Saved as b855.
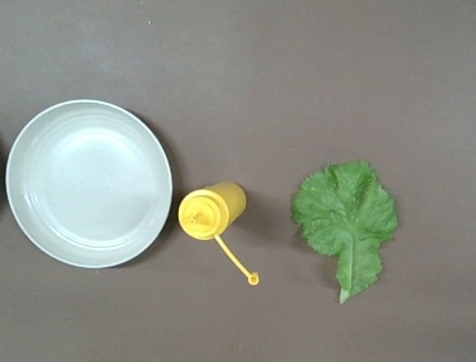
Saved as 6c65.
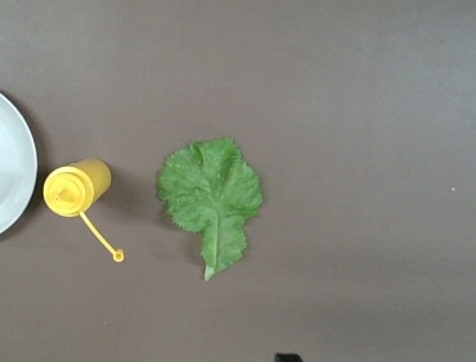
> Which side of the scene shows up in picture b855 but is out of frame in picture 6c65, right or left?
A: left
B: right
A
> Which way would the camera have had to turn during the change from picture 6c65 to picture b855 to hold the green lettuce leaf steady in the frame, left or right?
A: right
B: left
A
